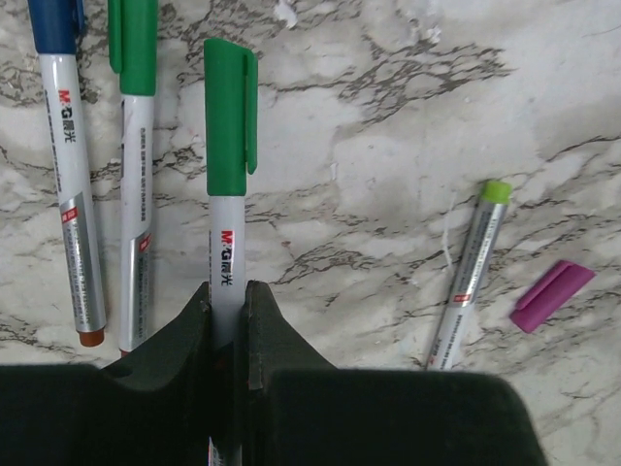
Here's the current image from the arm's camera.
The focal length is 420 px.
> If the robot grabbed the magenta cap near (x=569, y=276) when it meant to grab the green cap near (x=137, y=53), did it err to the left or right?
right
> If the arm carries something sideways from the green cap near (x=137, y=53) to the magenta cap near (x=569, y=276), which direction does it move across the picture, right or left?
right
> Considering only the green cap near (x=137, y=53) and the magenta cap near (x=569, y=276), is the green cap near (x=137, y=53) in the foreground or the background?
the foreground
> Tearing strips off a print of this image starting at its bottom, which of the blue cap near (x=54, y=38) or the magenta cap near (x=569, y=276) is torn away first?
the magenta cap
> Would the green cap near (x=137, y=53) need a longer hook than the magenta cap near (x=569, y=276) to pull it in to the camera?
no
